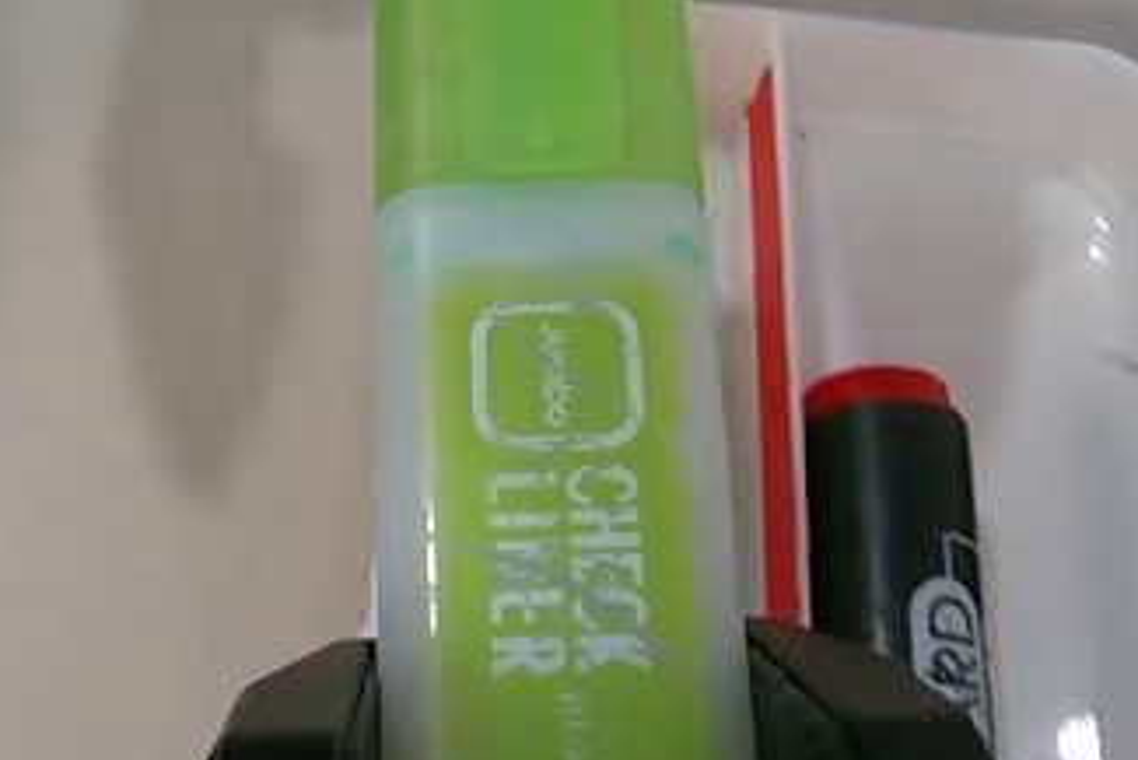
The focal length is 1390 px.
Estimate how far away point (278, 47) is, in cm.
17.8
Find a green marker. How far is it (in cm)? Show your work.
Location: (547, 590)
Edge pixels: (380, 613), (737, 610)
Size in the image = sqrt((737 - 380)^2 + (613 - 610)^2) = 357 px
True size ≈ 2.3 cm
Distance from the camera = focal length * true size / size in the image = 1390 * 2.3 / 357 = 9.0 cm
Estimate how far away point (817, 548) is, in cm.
13.4
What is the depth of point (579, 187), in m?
0.101
